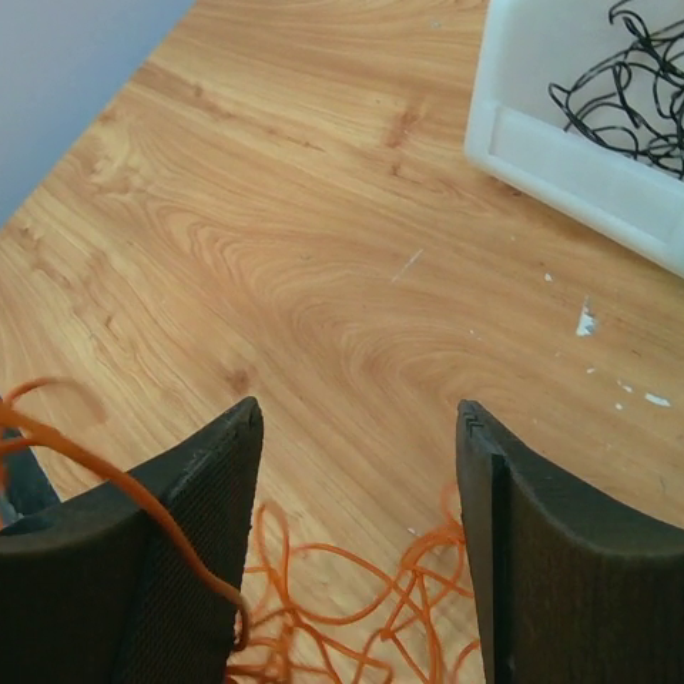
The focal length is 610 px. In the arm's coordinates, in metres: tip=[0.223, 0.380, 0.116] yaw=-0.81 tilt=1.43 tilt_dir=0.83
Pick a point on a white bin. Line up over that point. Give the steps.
White bin: pixel (547, 36)
Spot straight below the gripper: (490, 520)
Offset right in the picture ≈ 0.059 m
Offset up in the picture ≈ 0.176 m
Picture right, in the arm's axes = (cos(yaw), sin(yaw)) = (cos(-0.81), sin(-0.81)) = (0.689, -0.724)
Picture up, in the arm's axes = (-sin(yaw), cos(yaw)) = (0.724, 0.689)
Move = offset right × picture right + offset up × picture up = 0.059 × (0.689, -0.724) + 0.176 × (0.724, 0.689) = (0.168, 0.079) m
Goal = tip + move = (0.223, 0.380) + (0.168, 0.079) = (0.391, 0.459) m
Length of the move = √(0.168² + 0.079²) = 0.186 m
Lined up before moving (within 0.02 m)? 0.186 ≥ 0.02, so no
